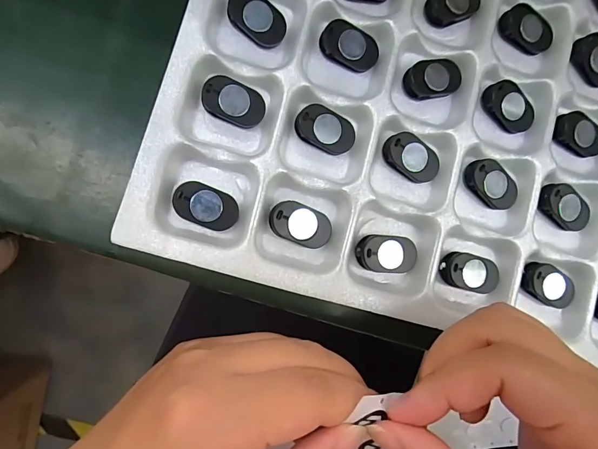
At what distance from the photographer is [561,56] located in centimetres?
20.3

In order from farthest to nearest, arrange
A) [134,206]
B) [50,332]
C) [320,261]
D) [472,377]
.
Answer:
1. [50,332]
2. [320,261]
3. [134,206]
4. [472,377]

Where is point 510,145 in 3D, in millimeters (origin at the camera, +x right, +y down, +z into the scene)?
(111, -41, 206)

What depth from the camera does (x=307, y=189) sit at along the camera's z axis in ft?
0.601

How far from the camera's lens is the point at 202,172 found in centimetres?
18.1

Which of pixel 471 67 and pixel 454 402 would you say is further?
pixel 471 67

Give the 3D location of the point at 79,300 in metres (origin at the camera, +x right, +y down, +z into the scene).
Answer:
(-0.500, 0.173, 0.896)

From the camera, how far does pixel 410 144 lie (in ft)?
0.622

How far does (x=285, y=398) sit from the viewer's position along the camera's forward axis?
12.9 centimetres

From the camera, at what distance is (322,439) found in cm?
13.5

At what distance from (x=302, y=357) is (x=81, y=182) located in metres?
0.123

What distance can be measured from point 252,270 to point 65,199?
3.48 inches

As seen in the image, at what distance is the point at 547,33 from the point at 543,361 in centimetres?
17.1

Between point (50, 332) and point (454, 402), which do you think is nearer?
point (454, 402)

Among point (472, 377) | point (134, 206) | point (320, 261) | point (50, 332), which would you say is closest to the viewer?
point (472, 377)

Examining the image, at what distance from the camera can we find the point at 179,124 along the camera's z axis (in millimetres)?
171

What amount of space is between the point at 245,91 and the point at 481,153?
122 mm

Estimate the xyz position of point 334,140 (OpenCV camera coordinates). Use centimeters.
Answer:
(1.7, -4.0, 18.5)

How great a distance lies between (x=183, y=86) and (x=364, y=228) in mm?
105

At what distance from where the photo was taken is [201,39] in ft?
0.569

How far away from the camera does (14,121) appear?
0.169 m

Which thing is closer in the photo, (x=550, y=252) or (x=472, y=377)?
(x=472, y=377)

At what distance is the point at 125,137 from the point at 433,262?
0.154m
